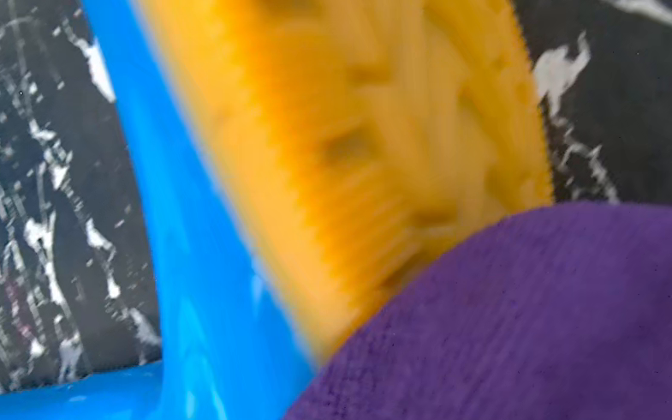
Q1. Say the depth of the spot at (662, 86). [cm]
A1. 12.2 cm

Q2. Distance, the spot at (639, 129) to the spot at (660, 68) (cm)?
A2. 1.2 cm

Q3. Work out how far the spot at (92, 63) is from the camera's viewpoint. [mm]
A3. 206 mm

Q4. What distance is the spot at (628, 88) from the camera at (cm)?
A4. 12.6 cm

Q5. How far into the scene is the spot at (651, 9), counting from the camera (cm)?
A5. 12.3 cm

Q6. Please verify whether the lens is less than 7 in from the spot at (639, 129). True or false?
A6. true

